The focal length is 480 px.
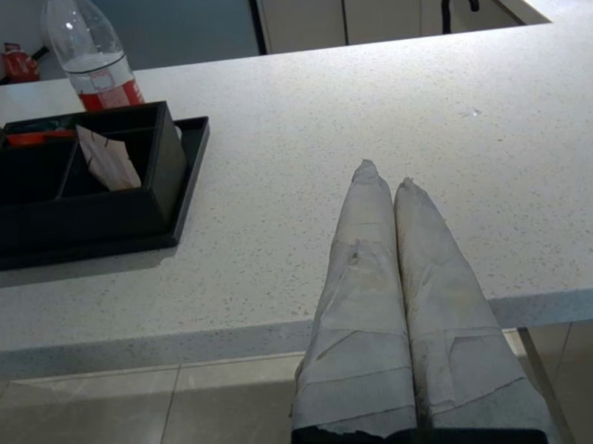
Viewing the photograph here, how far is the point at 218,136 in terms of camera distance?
0.59 meters

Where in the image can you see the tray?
(190,176)

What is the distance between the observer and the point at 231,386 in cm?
129.9

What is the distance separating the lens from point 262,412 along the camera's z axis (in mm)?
1221

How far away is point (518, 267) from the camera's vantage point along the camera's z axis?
342 millimetres

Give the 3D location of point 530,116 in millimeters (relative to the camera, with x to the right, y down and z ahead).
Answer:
(265, -120, 508)

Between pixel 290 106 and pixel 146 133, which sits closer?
pixel 146 133

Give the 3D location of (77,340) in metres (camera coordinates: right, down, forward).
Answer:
(-0.165, 0.090, 0.376)

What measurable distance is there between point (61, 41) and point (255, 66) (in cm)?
31.2

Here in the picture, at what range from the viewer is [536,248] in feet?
1.16

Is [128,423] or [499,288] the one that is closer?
[499,288]

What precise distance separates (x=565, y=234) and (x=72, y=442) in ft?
4.30

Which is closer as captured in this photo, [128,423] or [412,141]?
[412,141]

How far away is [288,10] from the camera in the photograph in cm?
178.2

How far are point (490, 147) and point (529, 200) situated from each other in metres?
0.10

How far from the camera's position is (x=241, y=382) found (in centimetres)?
130.2

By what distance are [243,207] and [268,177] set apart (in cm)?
5.2

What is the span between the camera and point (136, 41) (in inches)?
78.06
